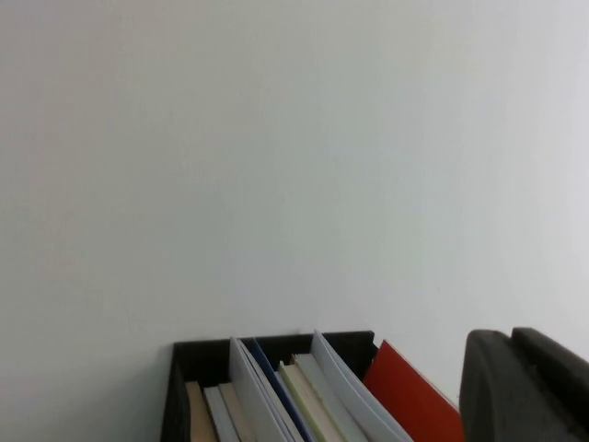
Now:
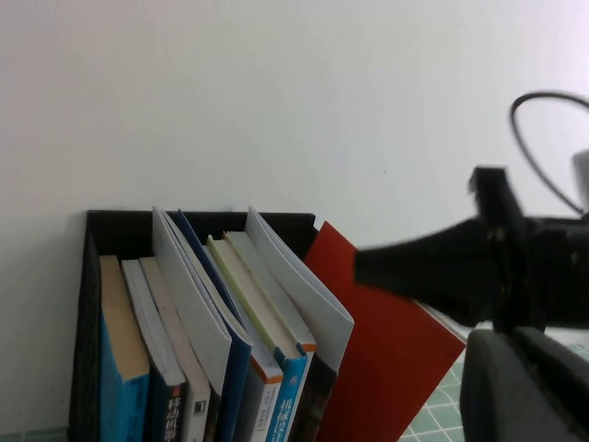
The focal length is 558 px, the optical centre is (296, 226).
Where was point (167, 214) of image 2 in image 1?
[243, 342]
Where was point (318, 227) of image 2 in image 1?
[378, 345]
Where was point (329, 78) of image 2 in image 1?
[383, 213]
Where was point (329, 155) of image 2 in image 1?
[384, 277]
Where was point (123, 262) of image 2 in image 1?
[205, 390]
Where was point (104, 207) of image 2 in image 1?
[187, 338]
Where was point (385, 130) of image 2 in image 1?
[435, 252]
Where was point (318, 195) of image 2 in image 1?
[376, 313]
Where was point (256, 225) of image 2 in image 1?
[321, 348]
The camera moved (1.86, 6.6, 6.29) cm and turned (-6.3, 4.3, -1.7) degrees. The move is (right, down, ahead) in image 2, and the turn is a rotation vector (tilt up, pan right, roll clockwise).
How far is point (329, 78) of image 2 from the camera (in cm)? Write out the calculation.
In image 1: (383, 213)
Lens distortion: small
Without the rotation = (383, 213) rotated by (6.3, -4.3, 1.7) degrees = (342, 154)
Shift in y = 154 − 78 = 76 px
Pixels from centre = 154 − 226 = -72 px
Depth = (focal length × move down − pixels from centre × move ahead) / shift = (558 × 6.6 − (-72) × 6.29) / 76 = (3682.8 − (-452.88)) / 76 = 4135.68 / 76 = 54.4 cm
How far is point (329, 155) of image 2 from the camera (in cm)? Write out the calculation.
In image 1: (384, 277)
Lens distortion: small
Without the rotation = (384, 277) rotated by (6.3, -4.3, 1.7) degrees = (341, 217)
Shift in y = 217 − 155 = 62 px
Pixels from centre = 217 − 226 = -9 px
Depth = (focal length × move down − pixels from centre × move ahead) / shift = (558 × 6.6 − (-9) × 6.29) / 62 = (3682.8 − (-56.61)) / 62 = 3739.41 / 62 = 60.3 cm
